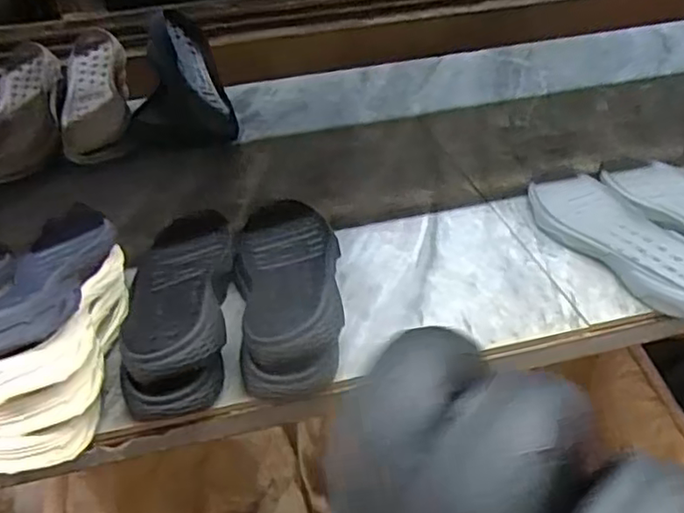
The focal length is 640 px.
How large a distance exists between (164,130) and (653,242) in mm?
724

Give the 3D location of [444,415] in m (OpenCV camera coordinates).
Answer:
(0.037, 0.057, 0.229)

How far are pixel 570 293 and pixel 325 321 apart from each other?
28.5cm

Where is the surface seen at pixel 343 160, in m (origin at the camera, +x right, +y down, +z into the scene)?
(0.003, -0.146, 0.975)

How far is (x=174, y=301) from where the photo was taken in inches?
25.15

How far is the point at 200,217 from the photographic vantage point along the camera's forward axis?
757mm

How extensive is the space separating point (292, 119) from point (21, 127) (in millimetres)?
425

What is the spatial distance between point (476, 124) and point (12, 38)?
6.326 ft

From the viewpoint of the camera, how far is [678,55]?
1185 mm

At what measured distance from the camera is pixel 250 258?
2.341ft

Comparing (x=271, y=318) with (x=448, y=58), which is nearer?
(x=271, y=318)

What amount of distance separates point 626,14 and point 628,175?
149.4cm

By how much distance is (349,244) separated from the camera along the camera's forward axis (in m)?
0.762

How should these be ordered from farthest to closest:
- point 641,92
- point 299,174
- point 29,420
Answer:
point 641,92, point 299,174, point 29,420

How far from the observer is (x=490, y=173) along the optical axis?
3.155 ft

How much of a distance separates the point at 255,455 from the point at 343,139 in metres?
0.640

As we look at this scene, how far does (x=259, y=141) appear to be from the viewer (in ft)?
3.375

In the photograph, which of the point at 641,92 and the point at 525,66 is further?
the point at 525,66

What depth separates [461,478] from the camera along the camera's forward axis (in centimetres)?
21.4

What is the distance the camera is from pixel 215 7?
241.5 cm

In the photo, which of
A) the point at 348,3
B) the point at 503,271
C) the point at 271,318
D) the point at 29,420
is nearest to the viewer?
the point at 29,420

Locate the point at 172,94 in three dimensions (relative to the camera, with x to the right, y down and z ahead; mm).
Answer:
(-286, -273, 1085)

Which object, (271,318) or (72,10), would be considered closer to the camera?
(271,318)
